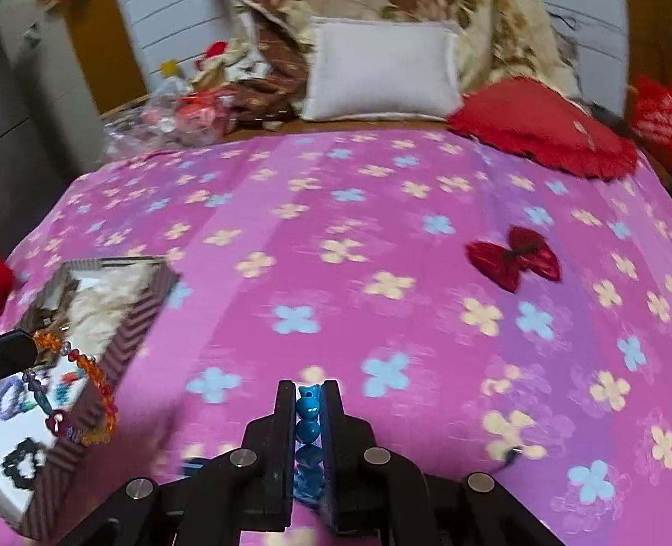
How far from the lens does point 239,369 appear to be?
26.1 centimetres

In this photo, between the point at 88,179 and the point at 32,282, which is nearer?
the point at 32,282

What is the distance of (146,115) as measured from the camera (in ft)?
2.808

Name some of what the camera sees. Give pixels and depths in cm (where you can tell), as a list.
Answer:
- pink flowered bedspread [351, 225]: 38.8 cm
- open jewelry box [129, 348]: 27.5 cm
- orange bracelet [90, 372]
- red bow [514, 261]: 29.7 cm

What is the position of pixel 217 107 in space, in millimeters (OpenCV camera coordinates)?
(-323, -484, 837)

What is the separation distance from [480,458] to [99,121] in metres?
1.765

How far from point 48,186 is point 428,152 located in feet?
5.088

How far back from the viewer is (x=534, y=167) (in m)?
0.469

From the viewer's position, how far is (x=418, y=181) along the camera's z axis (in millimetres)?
452

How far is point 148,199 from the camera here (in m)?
0.554

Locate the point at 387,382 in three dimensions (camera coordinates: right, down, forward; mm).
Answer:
(39, 80, 239)

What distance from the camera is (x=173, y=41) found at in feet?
2.992

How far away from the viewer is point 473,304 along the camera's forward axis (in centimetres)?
28.3

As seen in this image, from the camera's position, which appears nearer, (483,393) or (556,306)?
(483,393)

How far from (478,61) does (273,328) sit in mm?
918

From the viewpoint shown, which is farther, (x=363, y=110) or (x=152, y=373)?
(x=363, y=110)

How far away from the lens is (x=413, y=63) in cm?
73.4

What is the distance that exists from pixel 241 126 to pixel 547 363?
90.9cm
